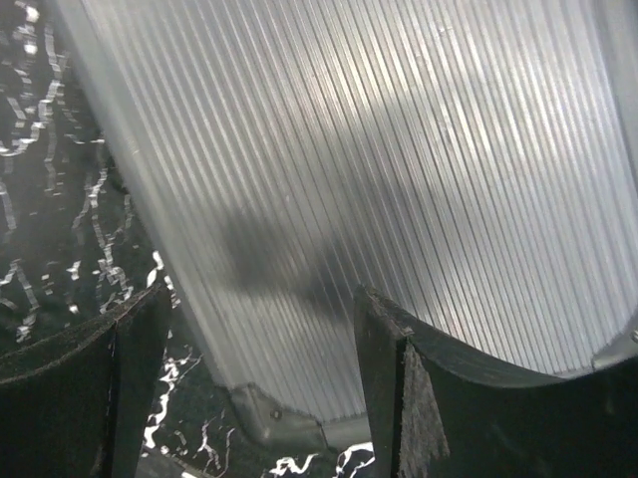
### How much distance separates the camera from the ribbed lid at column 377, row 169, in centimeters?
16.9

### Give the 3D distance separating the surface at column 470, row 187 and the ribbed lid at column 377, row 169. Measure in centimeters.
3.4

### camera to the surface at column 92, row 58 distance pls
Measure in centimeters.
17.4

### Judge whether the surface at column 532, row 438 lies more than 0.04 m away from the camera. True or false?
True.

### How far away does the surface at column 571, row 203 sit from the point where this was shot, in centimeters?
16.0

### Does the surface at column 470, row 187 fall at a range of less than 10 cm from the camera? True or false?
False.

